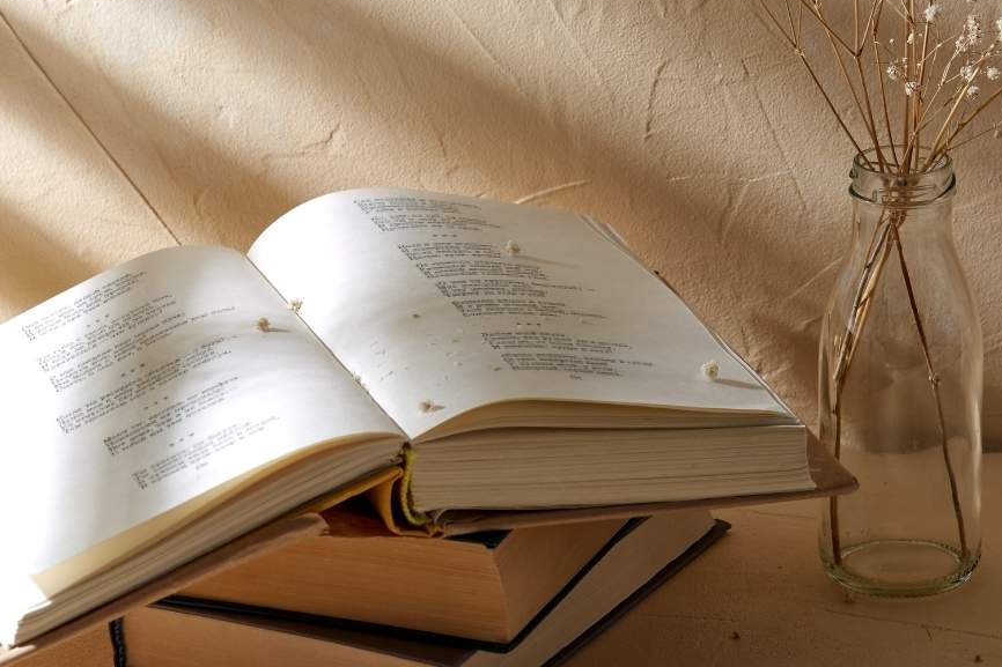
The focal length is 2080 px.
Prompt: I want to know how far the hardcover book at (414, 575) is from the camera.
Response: It's about 84.1 centimetres away.

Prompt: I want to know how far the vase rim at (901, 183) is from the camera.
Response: It's about 88.3 centimetres away.

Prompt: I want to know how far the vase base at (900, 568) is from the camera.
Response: It's about 94.5 centimetres away.

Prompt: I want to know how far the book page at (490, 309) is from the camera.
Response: It's about 88.6 centimetres away.

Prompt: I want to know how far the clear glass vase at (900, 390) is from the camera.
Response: It's about 93.1 centimetres away.

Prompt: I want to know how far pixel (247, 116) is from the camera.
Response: It's about 109.2 centimetres away.

